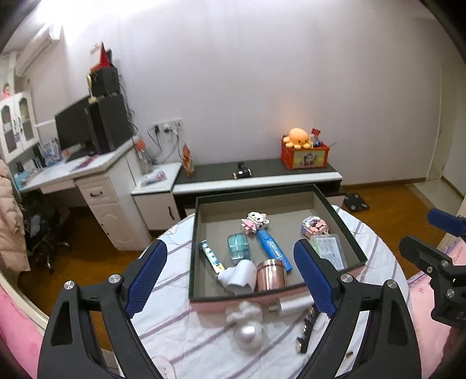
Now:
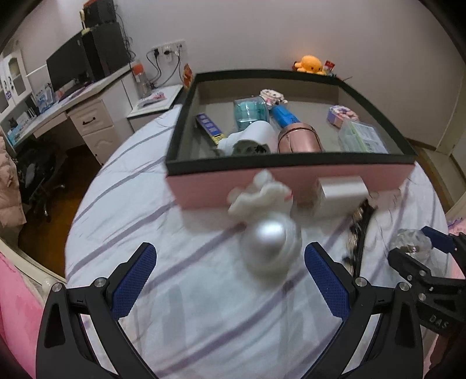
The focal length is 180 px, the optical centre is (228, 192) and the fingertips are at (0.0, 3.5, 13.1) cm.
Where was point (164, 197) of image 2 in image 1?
[185, 306]
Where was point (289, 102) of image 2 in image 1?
[270, 219]
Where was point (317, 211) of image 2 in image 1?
[280, 313]
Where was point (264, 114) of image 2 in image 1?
[247, 251]
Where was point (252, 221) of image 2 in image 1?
[239, 325]
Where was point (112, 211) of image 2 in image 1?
[149, 311]
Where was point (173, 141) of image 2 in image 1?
[190, 281]
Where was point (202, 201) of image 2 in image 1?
[210, 310]
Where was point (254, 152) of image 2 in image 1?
[239, 290]
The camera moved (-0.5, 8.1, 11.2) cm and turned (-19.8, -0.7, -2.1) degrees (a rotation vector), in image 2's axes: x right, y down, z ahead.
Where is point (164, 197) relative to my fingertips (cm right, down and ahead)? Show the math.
Same point in image 1: (185, 306)
Lens distortion: too large to triangulate
Depth by eye ≈ 17.5 cm
Right of the camera ≈ -6.5 cm
Down from the camera ≈ 0.6 cm
From the fingertips = (right, down, depth) - fingertips = (-6.5, 0.6, 17.5) - (0.0, 3.5, 13.1) = (-6.5, -2.9, 4.4) cm
Between the fingers? no
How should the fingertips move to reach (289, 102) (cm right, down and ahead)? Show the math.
Same point in image 1: (270, 219)
Lens distortion: too large to triangulate
Depth by eye ≈ 27.9 cm
Right of the camera ≈ 10.8 cm
Down from the camera ≈ -16.0 cm
From the fingertips = (right, down, depth) - fingertips = (10.8, -16.0, 27.9) - (0.0, 3.5, 13.1) = (10.8, -19.5, 14.8) cm
Between the fingers? no
